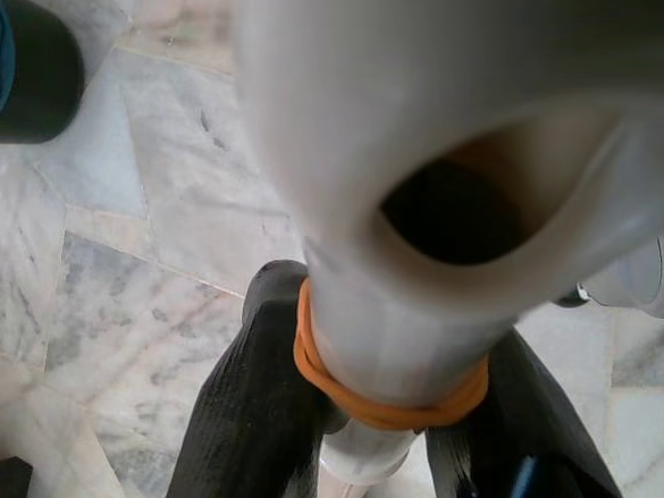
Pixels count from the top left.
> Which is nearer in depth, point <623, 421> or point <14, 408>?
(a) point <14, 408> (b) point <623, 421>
b
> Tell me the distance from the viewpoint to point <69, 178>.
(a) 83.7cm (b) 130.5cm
a
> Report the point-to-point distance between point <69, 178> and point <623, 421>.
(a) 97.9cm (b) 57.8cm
a
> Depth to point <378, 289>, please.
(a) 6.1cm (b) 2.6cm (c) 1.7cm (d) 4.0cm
a
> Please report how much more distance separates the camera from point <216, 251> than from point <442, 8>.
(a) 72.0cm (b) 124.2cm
a
